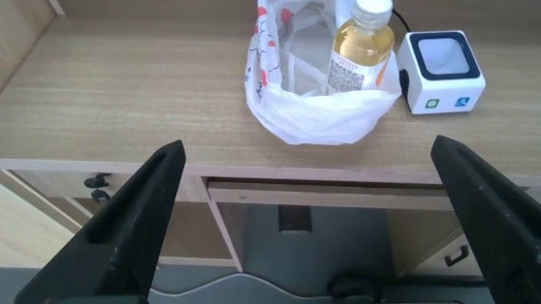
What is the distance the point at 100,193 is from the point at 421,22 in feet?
2.00

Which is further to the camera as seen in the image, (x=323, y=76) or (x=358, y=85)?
(x=323, y=76)

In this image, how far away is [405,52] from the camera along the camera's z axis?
45.0 centimetres

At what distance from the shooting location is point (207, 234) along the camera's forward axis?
92.4cm

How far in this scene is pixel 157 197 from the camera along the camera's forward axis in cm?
10.2

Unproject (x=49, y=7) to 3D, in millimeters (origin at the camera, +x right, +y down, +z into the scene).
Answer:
(-385, -253, 568)

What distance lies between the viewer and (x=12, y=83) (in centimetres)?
48.5

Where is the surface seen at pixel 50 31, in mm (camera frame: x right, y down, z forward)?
(-376, -207, 556)

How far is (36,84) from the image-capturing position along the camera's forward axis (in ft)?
1.59

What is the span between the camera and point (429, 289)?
3.154 feet

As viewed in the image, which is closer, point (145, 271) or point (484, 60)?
point (145, 271)

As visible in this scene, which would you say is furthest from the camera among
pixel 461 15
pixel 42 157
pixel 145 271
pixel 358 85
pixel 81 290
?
pixel 461 15

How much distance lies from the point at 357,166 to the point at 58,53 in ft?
1.64

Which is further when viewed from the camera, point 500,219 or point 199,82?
point 199,82

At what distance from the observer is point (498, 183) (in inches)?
3.78

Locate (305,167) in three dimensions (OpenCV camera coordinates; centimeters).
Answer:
(4.4, 2.1, 39.7)

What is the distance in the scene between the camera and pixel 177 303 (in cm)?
93.5

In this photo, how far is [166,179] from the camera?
11.0 centimetres

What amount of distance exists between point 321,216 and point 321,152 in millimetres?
712

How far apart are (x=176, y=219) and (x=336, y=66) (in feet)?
2.47

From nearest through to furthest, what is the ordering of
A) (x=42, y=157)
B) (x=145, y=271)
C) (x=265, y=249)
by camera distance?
(x=145, y=271)
(x=42, y=157)
(x=265, y=249)

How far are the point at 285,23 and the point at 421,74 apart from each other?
24.5 cm

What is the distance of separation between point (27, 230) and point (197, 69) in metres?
0.53
